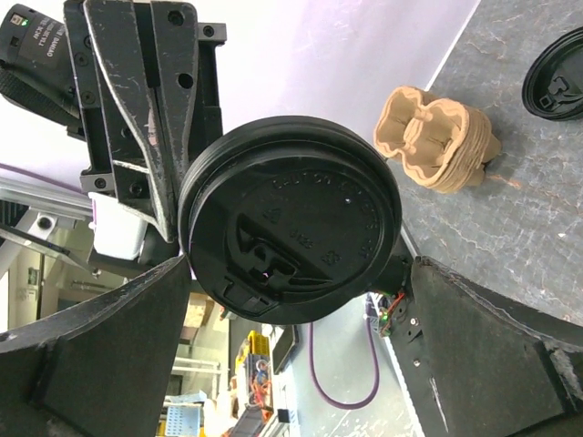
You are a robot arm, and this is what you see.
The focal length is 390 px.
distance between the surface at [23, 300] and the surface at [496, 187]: 529.7 centimetres
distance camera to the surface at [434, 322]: 12.1 centimetres
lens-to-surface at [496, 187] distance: 46.9 centimetres
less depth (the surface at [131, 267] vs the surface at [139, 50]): the surface at [139, 50]
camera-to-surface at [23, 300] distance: 451.4 centimetres
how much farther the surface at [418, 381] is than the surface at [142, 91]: 32.3 centimetres
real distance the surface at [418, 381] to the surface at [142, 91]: 48.2 centimetres
